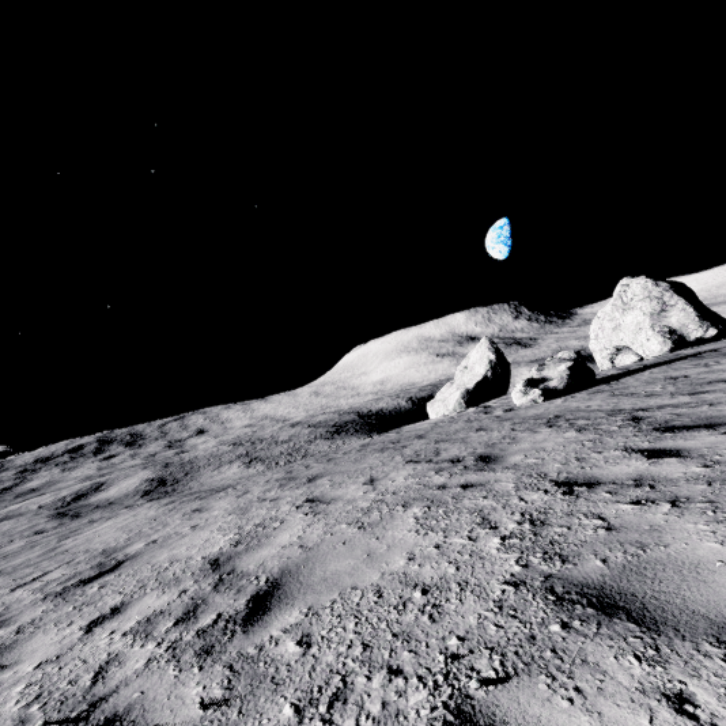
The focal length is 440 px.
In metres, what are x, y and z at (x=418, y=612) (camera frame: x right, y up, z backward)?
(0.34, -1.55, -2.63)

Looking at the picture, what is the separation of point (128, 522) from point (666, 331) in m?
29.1

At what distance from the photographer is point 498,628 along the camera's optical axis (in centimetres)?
225

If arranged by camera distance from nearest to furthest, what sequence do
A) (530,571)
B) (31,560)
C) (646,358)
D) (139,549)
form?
1. (530,571)
2. (139,549)
3. (31,560)
4. (646,358)

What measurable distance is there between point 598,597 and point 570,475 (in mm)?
2513

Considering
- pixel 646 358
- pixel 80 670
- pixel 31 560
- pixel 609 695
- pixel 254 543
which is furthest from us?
pixel 646 358

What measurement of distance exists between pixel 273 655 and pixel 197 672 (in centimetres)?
50

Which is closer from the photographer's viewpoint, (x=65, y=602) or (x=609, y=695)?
(x=609, y=695)

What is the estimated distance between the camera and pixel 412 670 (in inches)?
82.7

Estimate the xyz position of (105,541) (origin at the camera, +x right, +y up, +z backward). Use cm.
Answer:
(-543, -380, -889)

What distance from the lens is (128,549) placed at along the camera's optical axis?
729cm

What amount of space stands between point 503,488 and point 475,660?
2.90 m

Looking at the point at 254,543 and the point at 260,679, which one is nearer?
the point at 260,679

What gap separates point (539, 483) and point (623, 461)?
899mm

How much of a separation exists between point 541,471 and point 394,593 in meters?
2.85

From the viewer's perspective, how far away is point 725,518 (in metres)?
2.79

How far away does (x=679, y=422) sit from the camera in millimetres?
5734

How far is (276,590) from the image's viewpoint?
359 centimetres

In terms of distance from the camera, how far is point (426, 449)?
937 centimetres

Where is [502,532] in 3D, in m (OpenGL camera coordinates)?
(1.14, -1.41, -3.55)

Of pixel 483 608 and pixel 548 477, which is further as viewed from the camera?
pixel 548 477

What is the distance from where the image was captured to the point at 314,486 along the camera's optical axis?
8.27m

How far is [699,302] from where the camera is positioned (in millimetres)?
27704
